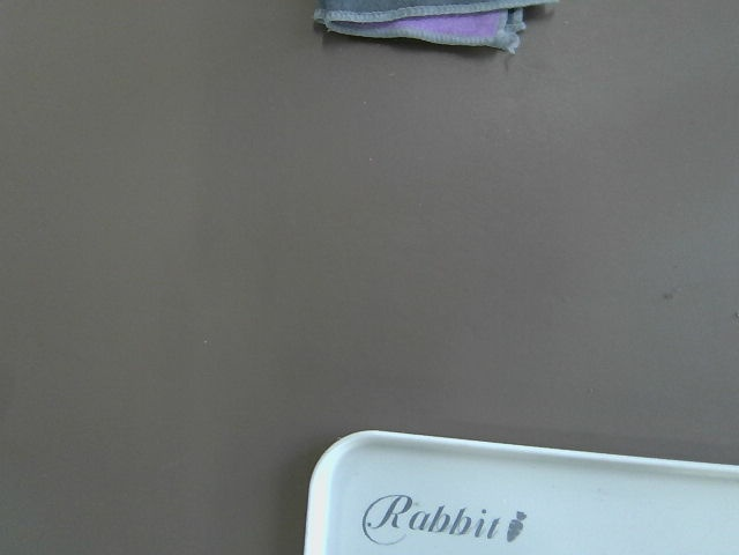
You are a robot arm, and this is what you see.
> Depth to point (84, 128), please. Answer in millimeters. A rough figure will do. Return JSON.
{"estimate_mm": 337}
> Please report the distance between the lens and point (717, 100). Answer in millimeters. A rough figure will do. Return JSON.
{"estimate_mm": 297}
> Need depth of point (572, 141) from the camera. Answer in millimeters. A rough figure will do. Return JSON.
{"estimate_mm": 304}
> How far back from the lens is point (36, 160)? Answer in millimeters. A rough figure will do. Return JSON.
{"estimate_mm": 339}
> What's the camera depth reading for point (463, 428)? Answer in millimeters. A rough figure will do. Return JSON.
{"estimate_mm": 297}
> Say the depth of point (77, 206). Answer in millimeters. A rough figure will do. Return JSON.
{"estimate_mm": 333}
> How far back from the lens is point (157, 108)? Answer in millimeters. A rough figure will do. Return JSON.
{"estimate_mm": 333}
